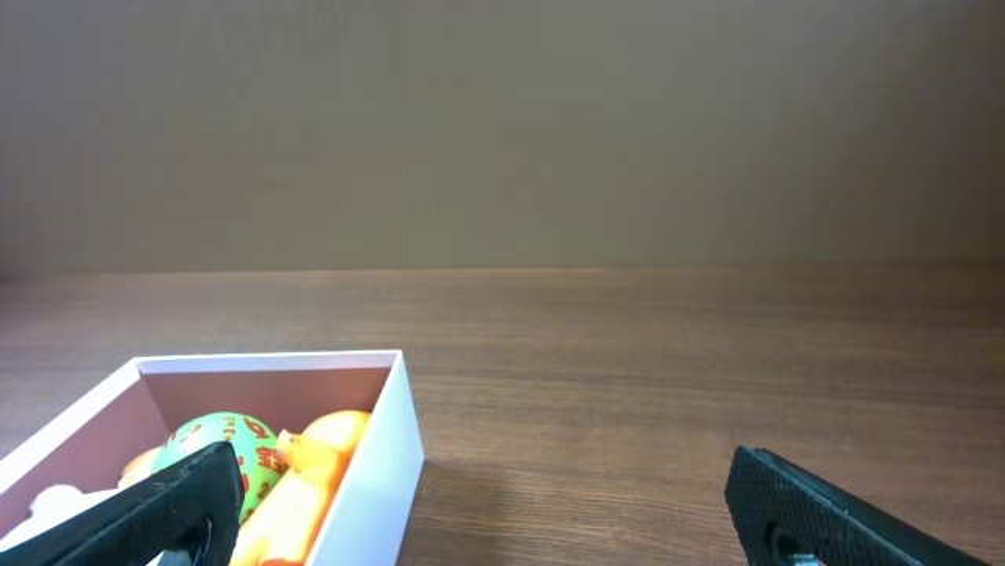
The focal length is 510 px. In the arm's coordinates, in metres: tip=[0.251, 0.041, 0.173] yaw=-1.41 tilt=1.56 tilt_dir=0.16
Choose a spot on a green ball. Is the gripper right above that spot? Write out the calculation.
Green ball: at (236, 426)
Going straight down, the gripper lands: below the picture
Error right in the picture ≈ -0.151 m
Error up in the picture ≈ 0.141 m
Picture right, in the arm's axes = (cos(yaw), sin(yaw)) = (cos(-1.41), sin(-1.41)) = (0.160, -0.987)
Picture up, in the arm's axes = (-sin(yaw), cos(yaw)) = (0.987, 0.160)
Move = error right × picture right + error up × picture up = -0.151 × (0.160, -0.987) + 0.141 × (0.987, 0.160) = (0.115, 0.172) m
Target = tip + move = (0.251, 0.041) + (0.115, 0.172) = (0.366, 0.213) m
Distance to move = √(0.115² + 0.172²) = 0.207 m
Lined up (within 0.02 m)? 0.207 ≥ 0.02, so no
